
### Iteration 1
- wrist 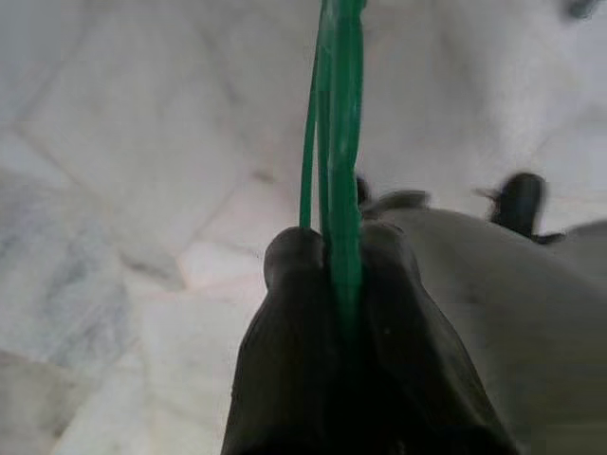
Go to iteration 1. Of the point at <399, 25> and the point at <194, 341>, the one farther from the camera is the point at <194, 341>.

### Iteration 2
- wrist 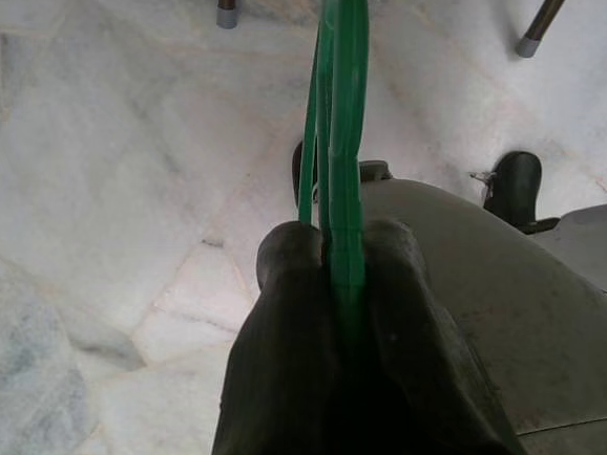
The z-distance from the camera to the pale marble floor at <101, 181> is 59.6cm.

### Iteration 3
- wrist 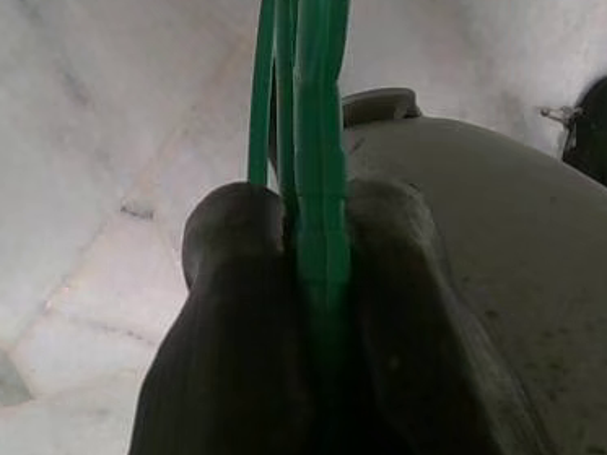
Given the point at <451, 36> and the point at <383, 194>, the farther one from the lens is the point at <451, 36>.
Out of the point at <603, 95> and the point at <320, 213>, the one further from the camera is the point at <603, 95>.
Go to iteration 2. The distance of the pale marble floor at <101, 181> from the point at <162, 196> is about 9.0cm.

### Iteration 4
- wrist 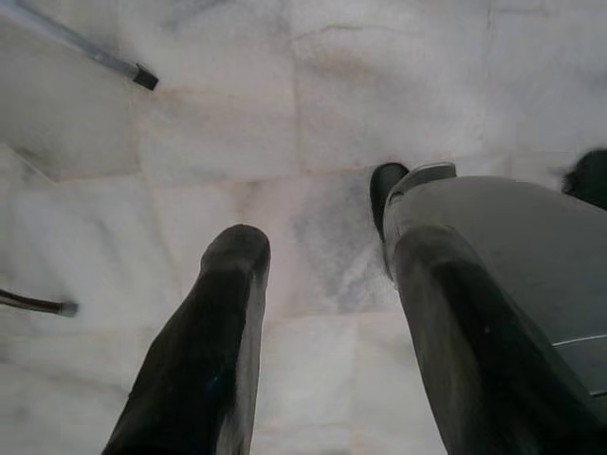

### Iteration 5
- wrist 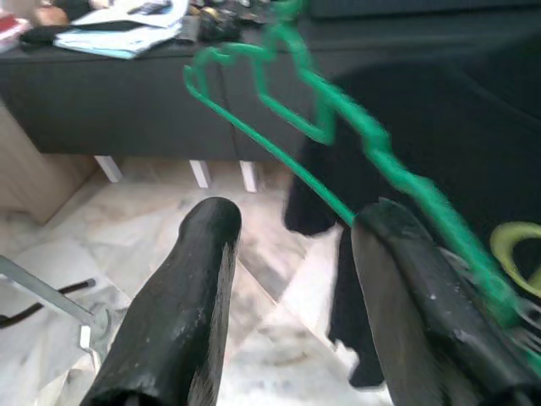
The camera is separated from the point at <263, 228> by 110.2cm.
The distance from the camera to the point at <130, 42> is 80.5cm.
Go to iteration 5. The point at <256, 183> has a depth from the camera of 120.7cm.
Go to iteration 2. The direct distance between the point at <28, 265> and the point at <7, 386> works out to 21.2cm.
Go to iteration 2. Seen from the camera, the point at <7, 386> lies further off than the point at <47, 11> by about 12.2cm.
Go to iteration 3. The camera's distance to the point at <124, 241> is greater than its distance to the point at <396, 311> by 55.5cm.
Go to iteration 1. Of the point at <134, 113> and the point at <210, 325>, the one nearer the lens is the point at <134, 113>.
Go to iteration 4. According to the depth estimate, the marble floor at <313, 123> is 56.4cm from the camera.
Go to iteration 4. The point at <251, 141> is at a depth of 58.2cm.
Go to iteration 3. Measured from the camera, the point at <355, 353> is 6.6cm away.
